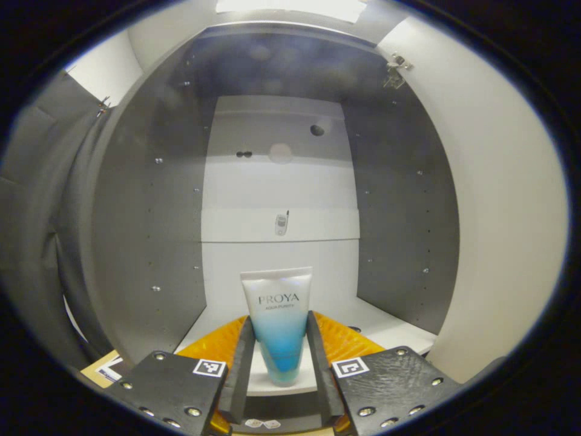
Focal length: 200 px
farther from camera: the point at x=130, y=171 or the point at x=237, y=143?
That's the point at x=237, y=143.
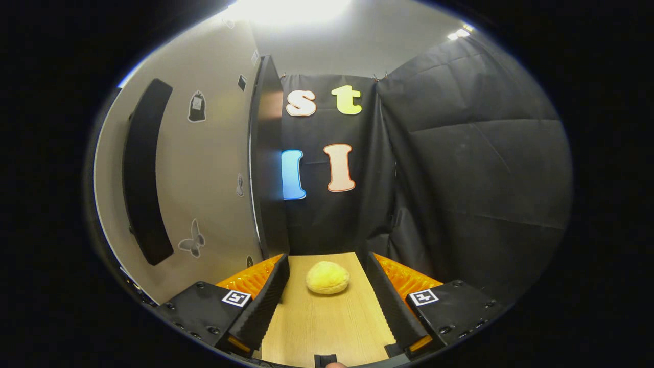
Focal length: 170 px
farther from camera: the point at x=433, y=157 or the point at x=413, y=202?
That's the point at x=413, y=202.
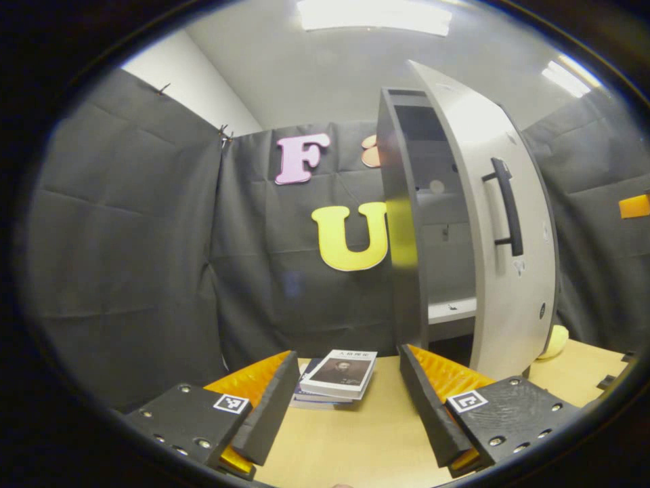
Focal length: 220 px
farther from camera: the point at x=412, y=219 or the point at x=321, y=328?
That's the point at x=321, y=328.
